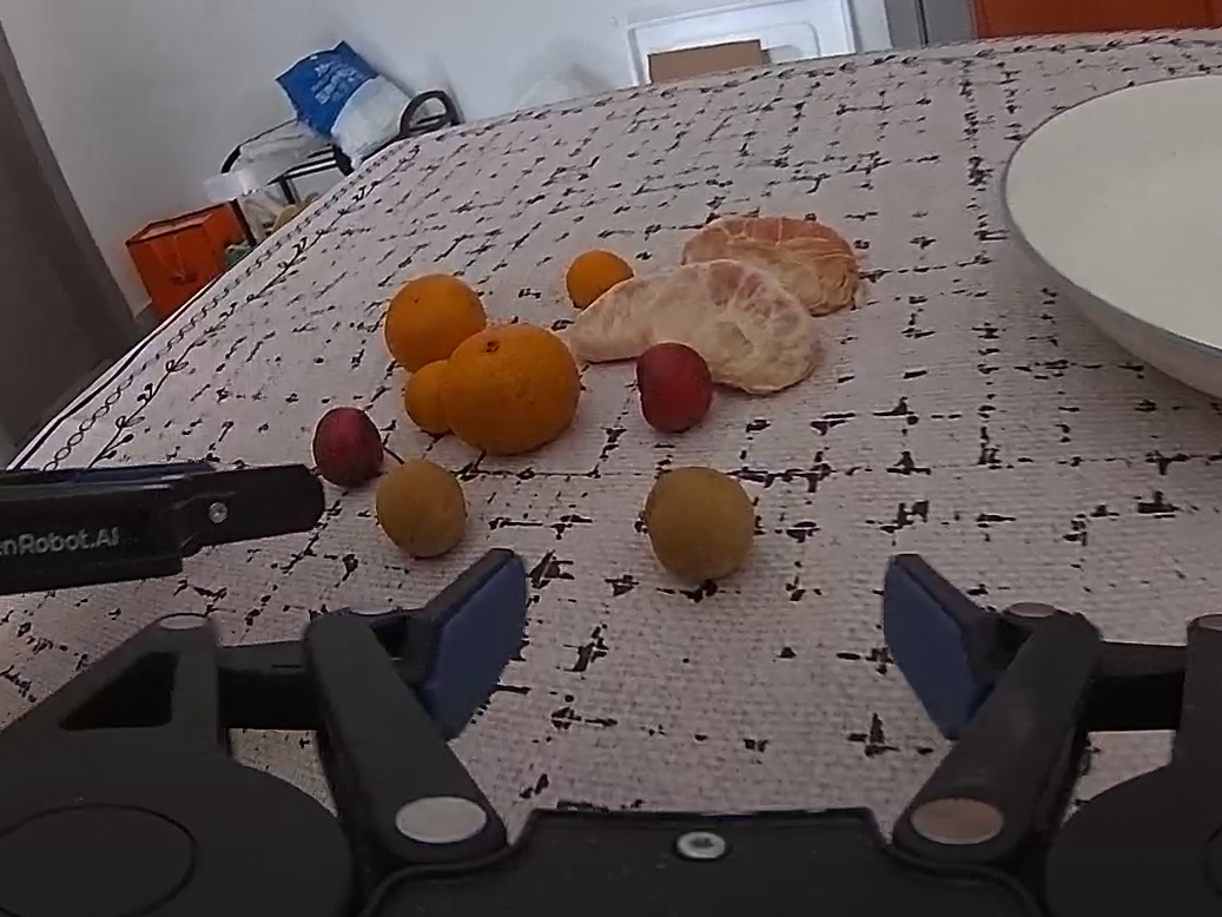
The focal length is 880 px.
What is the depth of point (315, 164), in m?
1.931
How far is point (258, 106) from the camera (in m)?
2.069
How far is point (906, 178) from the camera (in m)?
0.350
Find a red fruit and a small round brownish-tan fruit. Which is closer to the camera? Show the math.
Red fruit: at (673, 378), depth ≈ 25.0 cm
Small round brownish-tan fruit: at (699, 516), depth ≈ 19.7 cm
Depths: 19.7 < 25.0
Closer: small round brownish-tan fruit
